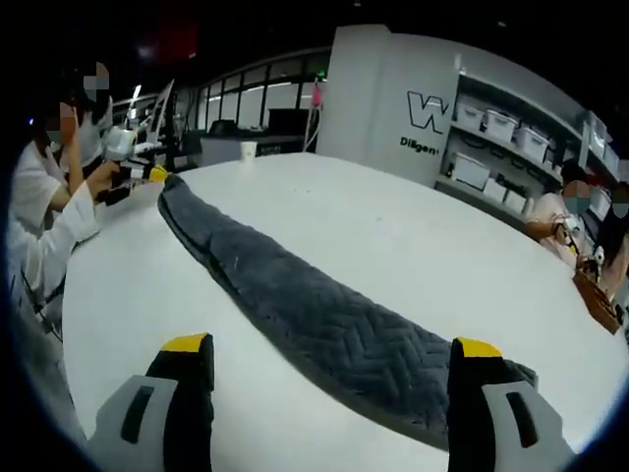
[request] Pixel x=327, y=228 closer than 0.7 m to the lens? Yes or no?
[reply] Yes
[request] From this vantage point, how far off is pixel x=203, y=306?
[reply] Roughly 0.194 m
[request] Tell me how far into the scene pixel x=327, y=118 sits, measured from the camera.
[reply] Roughly 2.482 m
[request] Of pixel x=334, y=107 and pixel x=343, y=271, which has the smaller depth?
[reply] Pixel x=343, y=271
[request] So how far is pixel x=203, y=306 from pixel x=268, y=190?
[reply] Roughly 0.394 m
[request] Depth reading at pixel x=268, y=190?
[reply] Roughly 0.525 m
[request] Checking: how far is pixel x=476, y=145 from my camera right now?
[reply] Roughly 1.757 m
